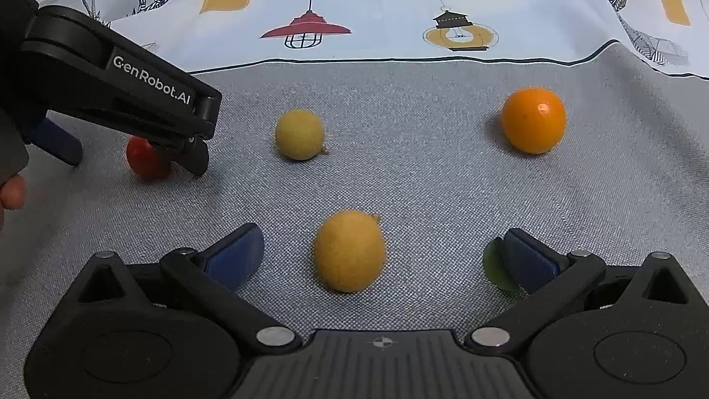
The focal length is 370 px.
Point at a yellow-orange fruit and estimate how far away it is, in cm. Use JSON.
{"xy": [350, 251], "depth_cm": 12.5}
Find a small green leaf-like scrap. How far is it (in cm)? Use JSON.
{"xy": [494, 270], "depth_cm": 13.9}
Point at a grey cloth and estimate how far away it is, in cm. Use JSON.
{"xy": [437, 199], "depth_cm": 17.0}
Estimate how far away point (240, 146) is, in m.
0.196
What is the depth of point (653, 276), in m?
0.068
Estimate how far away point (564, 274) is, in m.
0.078
